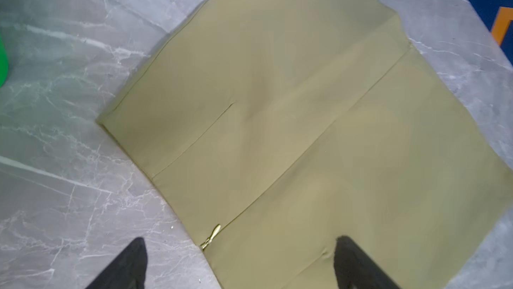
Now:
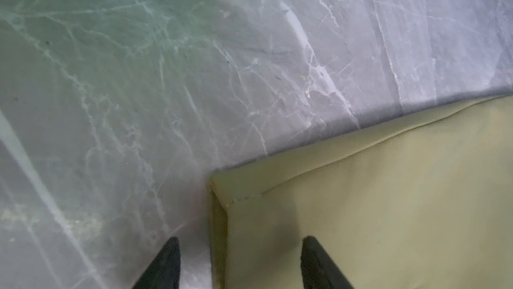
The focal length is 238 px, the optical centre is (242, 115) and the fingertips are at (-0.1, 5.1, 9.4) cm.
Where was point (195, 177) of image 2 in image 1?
[92, 126]
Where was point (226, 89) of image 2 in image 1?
[81, 88]
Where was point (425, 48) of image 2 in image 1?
[165, 1]
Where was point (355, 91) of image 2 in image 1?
[141, 45]
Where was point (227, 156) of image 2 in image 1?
[100, 110]
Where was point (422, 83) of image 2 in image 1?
[174, 16]
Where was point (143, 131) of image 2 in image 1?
[59, 126]
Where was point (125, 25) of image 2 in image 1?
[24, 97]
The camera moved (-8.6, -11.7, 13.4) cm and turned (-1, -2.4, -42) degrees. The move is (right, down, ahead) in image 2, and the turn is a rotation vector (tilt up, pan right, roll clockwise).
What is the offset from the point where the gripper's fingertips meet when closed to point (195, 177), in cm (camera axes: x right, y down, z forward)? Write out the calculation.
Same point in image 1: (92, 126)
Lens distortion: small
Corrected for the turn = (92, 126) rotated by (1, 2.4, 42) degrees = (136, 24)
Shift in y = 24 - 177 = -153 px
Pixels from centre = 24 - 115 = -91 px
Depth = (focal length · move down - pixels from centre · move ahead) / shift = (238 · (-11.7) - (-91) · 13.4) / (-153) = (-2784.6 - (-1219.4)) / (-153) = -1565.2 / (-153) = 10.2 cm
Right of the camera ≈ -2.0 cm
Down from the camera ≈ 2.5 cm
From the fingertips = (right, down, depth) - fingertips = (-2.0, 2.5, 10.2) - (-0.1, 5.1, 9.4) = (-1.9, -2.6, 0.8) cm
If I closed now, would that point be between the fingertips? no
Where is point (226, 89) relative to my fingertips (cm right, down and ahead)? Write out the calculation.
Same point in image 1: (81, 88)
Lens distortion: small
Corrected for the turn = (81, 88) rotated by (1, 2.4, 42) degrees = (153, -11)
Shift in y = -11 - 89 = -100 px
Pixels from centre = -11 - 115 = -126 px
Depth = (focal length · move down - pixels from centre · move ahead) / shift = (238 · (-11.7) - (-126) · 13.4) / (-100) = (-2784.6 - (-1688.4)) / (-100) = -1096.2 / (-100) = 11.0 cm
Right of the camera = (x - centre x) · depth / focal length = (226 - 242) · 11.0 / 238 = -0.7 cm
Down from the camera = (y - centre y) · depth / focal length = (89 - 115) · 11.0 / 238 = -1.2 cm
From the fingertips = (right, down, depth) - fingertips = (-0.7, -1.2, 11.0) - (-0.1, 5.1, 9.4) = (-0.6, -6.3, 1.6) cm
If I closed now, would that point be between the fingertips? no
